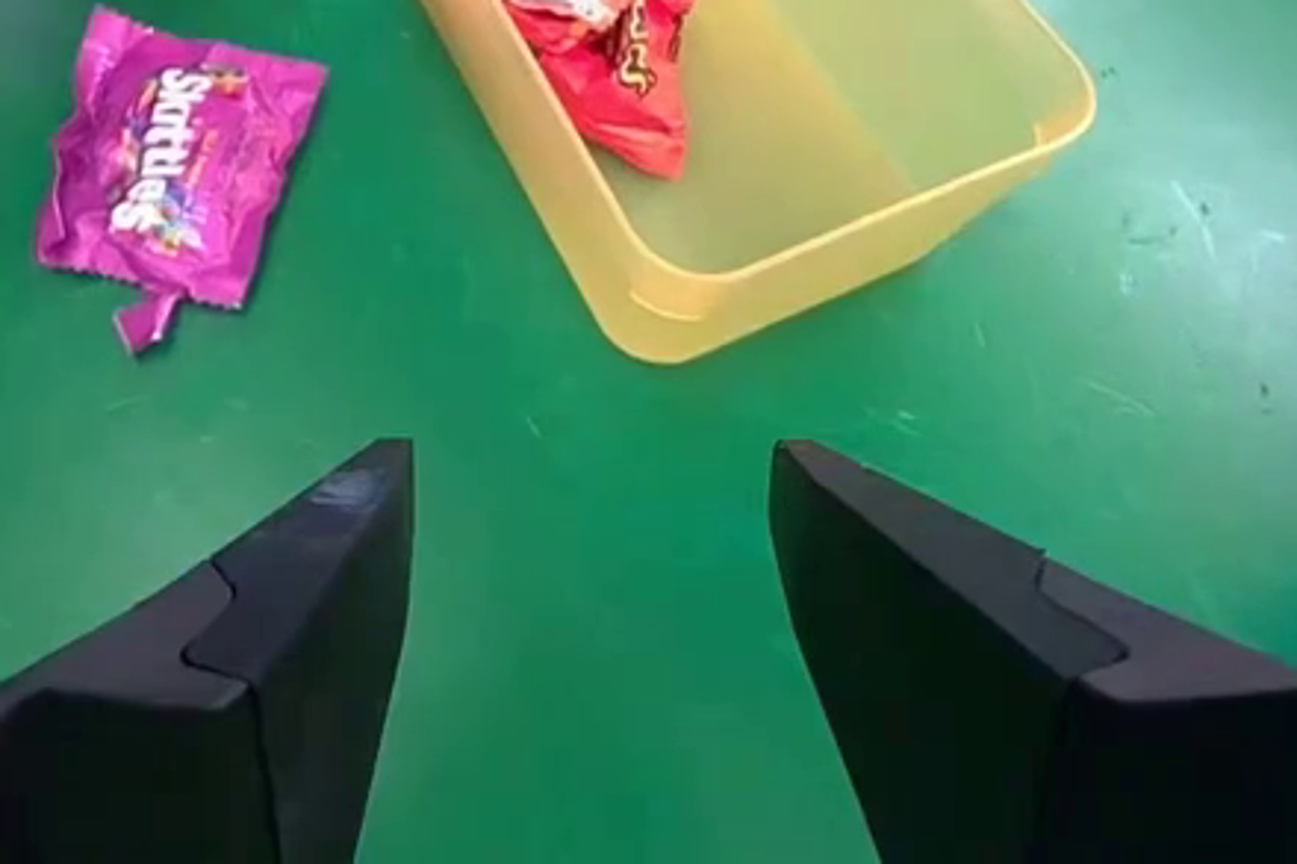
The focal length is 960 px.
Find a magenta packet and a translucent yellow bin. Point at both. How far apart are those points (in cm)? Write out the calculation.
Magenta packet: at (181, 137), depth ≈ 26.7 cm
Translucent yellow bin: at (888, 84), depth ≈ 28.5 cm
Difference in the image plane ≈ 20.5 cm
Depth difference = 28.5 − 26.7 = 1.8 cm
Total distance = √(difference in the image plane² + depth difference²) = √(20.5² + 1.8²) = 20.6 cm
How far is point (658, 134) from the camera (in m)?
0.280
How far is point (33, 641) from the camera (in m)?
0.219
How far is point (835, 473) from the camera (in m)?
0.096
